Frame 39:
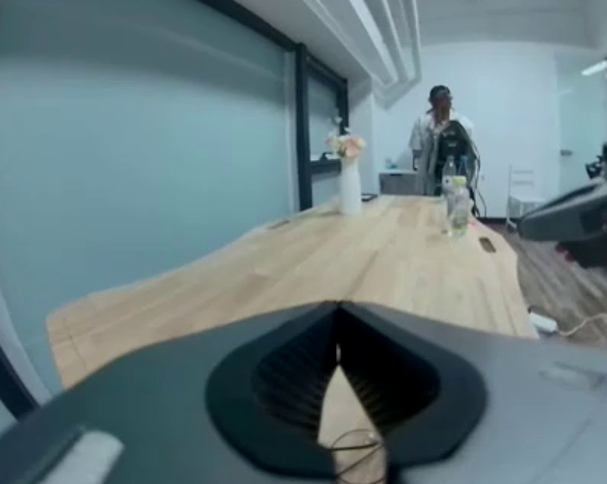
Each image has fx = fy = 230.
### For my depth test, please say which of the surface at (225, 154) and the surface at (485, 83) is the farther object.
the surface at (485, 83)

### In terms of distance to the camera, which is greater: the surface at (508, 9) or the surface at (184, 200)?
the surface at (508, 9)

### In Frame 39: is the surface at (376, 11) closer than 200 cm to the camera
yes

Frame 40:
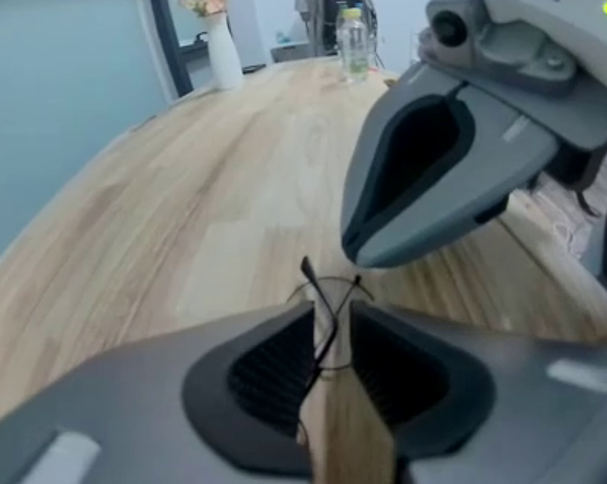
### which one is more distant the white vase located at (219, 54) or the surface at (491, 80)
the white vase located at (219, 54)

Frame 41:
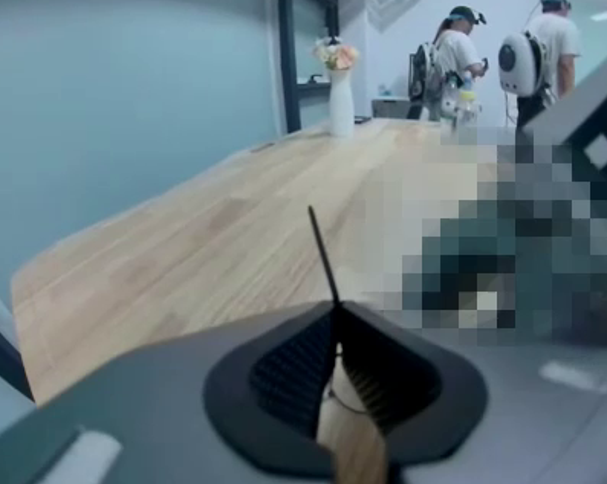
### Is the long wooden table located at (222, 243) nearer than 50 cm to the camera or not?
yes

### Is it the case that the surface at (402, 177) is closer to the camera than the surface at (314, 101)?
yes

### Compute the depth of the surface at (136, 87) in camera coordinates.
roughly 62.5 cm

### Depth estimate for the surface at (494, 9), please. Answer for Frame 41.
roughly 135.4 cm

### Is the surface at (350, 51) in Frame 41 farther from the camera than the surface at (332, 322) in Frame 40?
yes

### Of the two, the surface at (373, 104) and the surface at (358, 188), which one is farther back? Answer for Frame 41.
the surface at (373, 104)

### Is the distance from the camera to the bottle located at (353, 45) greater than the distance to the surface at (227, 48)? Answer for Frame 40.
no

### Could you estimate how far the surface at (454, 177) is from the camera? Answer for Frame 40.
roughly 7.5 cm

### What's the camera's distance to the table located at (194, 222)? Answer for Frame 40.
roughly 24.8 cm

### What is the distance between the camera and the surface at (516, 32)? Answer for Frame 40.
roughly 4.5 cm

